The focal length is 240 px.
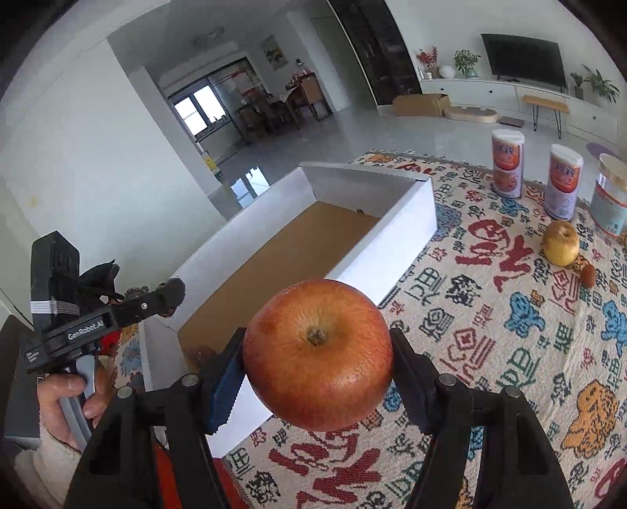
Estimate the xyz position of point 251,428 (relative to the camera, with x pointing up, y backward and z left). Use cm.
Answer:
(-20.3, -25.2, 8.4)

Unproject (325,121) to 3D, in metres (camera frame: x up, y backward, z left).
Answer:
(2.378, -3.369, -0.131)

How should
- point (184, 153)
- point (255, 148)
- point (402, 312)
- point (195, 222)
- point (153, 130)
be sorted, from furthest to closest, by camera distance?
point (255, 148) → point (184, 153) → point (195, 222) → point (153, 130) → point (402, 312)

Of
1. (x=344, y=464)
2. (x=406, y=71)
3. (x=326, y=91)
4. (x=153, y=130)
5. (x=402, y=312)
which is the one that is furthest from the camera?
(x=326, y=91)

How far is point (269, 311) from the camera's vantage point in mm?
92

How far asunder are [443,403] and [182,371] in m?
0.420

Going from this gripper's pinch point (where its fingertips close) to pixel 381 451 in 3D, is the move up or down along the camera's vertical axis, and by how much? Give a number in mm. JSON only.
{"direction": "down", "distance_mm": 152}

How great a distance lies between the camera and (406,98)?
2095 millimetres

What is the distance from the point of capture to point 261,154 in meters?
3.476

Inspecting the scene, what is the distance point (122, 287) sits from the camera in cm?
154.7

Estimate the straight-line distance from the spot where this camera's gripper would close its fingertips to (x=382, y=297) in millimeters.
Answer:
208

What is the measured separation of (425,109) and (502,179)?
2.484 metres

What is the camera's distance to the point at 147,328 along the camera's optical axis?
35.2 centimetres

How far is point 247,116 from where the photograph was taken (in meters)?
4.252

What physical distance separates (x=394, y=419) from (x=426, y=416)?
195 mm

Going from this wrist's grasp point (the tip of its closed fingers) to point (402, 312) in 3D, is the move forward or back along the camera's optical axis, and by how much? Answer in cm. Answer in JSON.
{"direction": "forward", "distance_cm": 16.5}

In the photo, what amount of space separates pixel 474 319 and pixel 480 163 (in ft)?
5.313

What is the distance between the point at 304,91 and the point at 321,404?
435.5 cm

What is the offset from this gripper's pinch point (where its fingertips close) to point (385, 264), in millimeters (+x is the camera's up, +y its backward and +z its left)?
(42, -162, -84)

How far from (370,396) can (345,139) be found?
111.70 inches

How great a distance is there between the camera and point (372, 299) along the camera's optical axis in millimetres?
303

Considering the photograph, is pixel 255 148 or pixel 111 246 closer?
pixel 111 246

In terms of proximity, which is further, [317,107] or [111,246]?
[317,107]

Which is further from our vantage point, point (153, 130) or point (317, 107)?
point (317, 107)

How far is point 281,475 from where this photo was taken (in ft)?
0.672

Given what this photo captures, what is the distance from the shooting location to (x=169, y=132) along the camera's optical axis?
2.411 meters

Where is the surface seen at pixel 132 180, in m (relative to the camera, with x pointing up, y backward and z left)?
(0.688, -1.360, 1.426)
